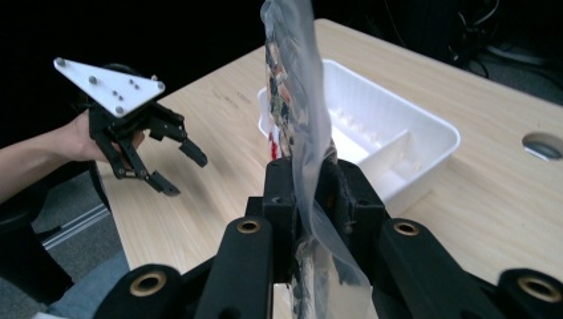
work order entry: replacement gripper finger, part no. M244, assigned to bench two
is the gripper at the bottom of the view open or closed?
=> closed on something
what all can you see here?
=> a plastic bag, a white tray, black grippers, a person's arm and a wooden table
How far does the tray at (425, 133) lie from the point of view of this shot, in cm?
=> 33.4 centimetres
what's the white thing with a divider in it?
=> it's a white plastic tray with compartments.
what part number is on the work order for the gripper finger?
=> the part number is M244.
